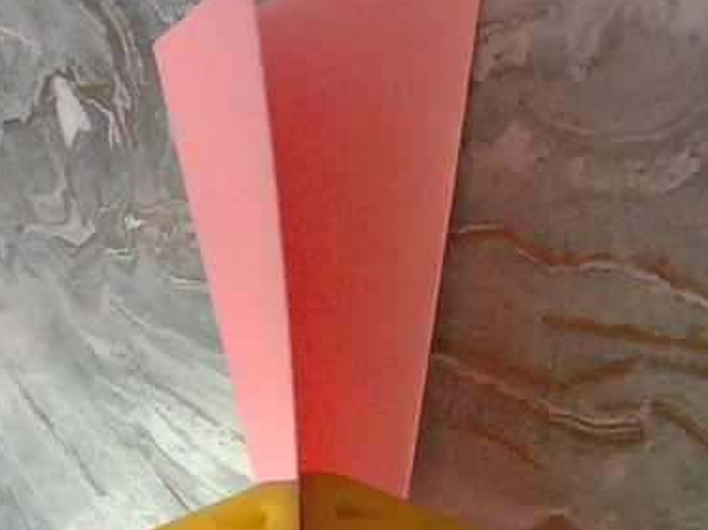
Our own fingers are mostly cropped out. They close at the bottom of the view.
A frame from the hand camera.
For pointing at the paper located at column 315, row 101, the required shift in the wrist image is up.
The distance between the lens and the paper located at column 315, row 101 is 4in.
